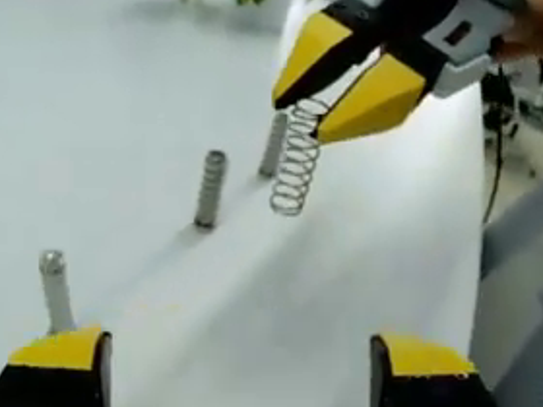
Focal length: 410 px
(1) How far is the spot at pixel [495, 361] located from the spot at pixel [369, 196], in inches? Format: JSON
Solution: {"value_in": 7.3}
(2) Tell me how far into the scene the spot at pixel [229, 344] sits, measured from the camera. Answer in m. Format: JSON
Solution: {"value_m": 0.210}
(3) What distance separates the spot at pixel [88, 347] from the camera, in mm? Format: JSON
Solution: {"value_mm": 94}
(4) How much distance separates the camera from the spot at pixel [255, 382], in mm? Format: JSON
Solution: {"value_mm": 193}
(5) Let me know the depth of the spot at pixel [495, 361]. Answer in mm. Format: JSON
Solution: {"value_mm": 264}
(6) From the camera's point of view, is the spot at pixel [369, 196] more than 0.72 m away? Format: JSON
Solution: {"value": false}
